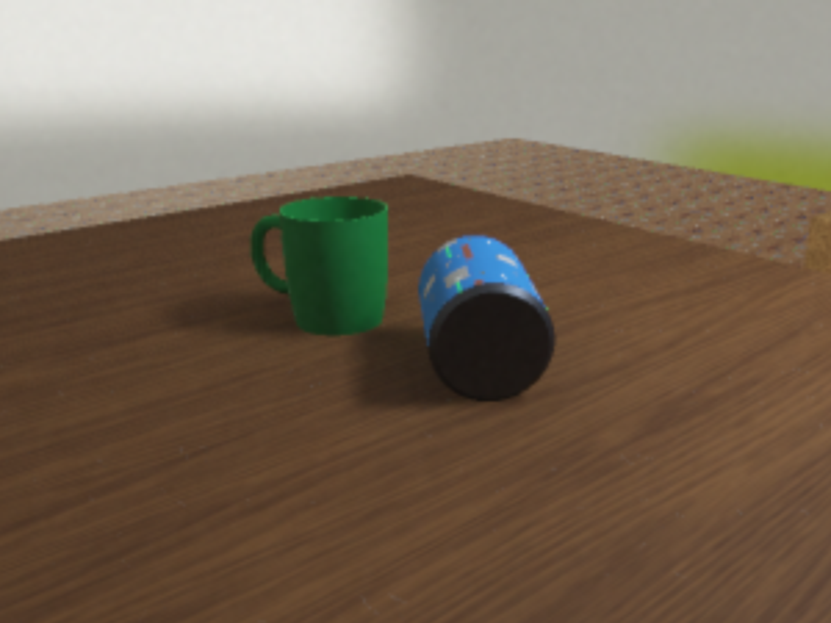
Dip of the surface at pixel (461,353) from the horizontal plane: 90°
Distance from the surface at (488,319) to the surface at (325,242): 15 centimeters
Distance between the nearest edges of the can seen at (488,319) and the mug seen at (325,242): 4 centimeters
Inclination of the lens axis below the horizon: 20°
